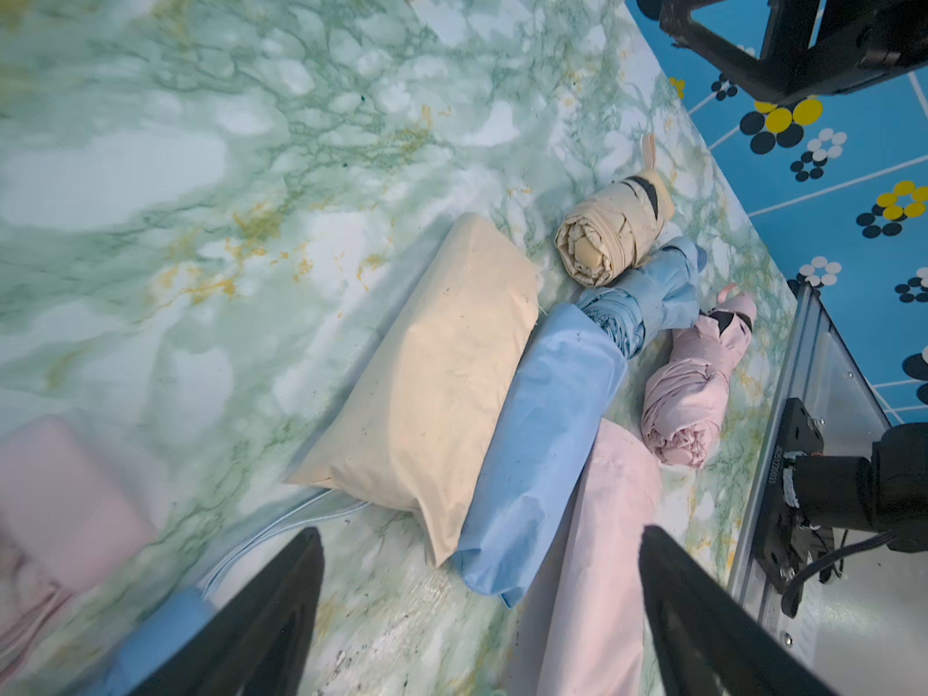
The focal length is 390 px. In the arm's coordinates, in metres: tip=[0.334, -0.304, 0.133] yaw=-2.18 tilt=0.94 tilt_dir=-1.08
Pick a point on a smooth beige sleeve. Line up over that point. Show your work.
Smooth beige sleeve: at (399, 453)
Spot straight below the gripper: (346, 509)
Offset right in the picture ≈ 0.013 m
Offset up in the picture ≈ 0.024 m
Picture right, in the arm's axes = (cos(yaw), sin(yaw)) = (cos(-2.18), sin(-2.18)) = (-0.572, -0.820)
Picture up, in the arm's axes = (-sin(yaw), cos(yaw)) = (0.820, -0.572)
Move = offset right × picture right + offset up × picture up = 0.013 × (-0.572, -0.820) + 0.024 × (0.820, -0.572) = (0.012, -0.024) m
Target = tip + move = (0.334, -0.304) + (0.012, -0.024) = (0.346, -0.328) m
Distance to move = √(0.012² + (-0.024)²) = 0.027 m
Already lined up (within 0.02 m)? 0.027 ≥ 0.02, so no
